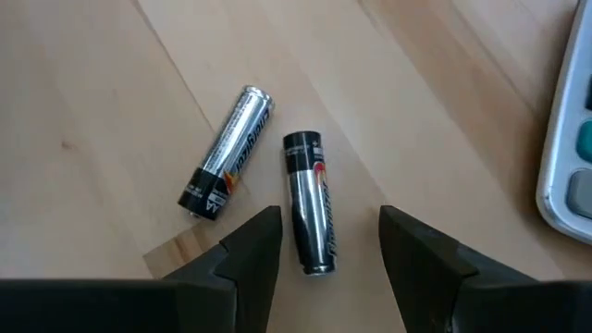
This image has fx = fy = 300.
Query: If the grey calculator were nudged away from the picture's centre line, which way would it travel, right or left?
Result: right
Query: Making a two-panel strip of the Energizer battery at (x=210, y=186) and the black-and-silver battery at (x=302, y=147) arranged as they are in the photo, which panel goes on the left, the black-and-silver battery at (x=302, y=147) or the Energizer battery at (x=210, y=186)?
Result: the Energizer battery
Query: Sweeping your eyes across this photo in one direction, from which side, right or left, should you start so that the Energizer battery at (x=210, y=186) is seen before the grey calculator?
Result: left
